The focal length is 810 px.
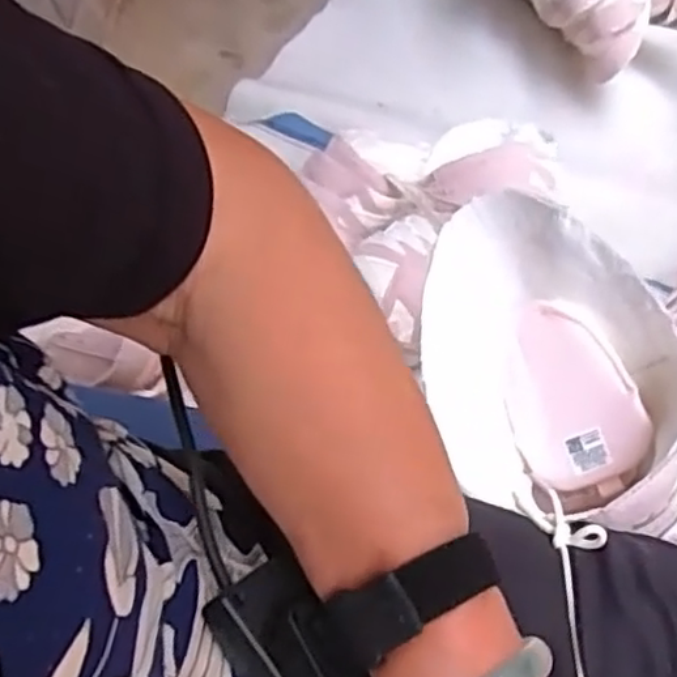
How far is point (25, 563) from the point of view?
0.215 m

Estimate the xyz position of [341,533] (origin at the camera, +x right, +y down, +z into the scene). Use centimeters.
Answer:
(0.2, 6.5, 26.5)

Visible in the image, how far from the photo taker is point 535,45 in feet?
4.375

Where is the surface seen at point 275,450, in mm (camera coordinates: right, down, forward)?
(-19, 37, 271)

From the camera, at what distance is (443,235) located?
0.507 metres

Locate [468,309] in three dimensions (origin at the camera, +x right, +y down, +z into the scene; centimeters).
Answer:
(8.5, -1.7, 51.6)

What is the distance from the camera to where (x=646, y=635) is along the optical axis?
34.1 centimetres

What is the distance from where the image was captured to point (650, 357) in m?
0.463

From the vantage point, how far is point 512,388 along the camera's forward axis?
0.510 metres

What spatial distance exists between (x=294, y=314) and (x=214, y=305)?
2.5 centimetres

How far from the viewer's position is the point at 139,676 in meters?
0.244

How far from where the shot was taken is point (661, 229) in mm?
1039

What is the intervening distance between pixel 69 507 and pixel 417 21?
1311mm

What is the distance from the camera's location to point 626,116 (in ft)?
3.648
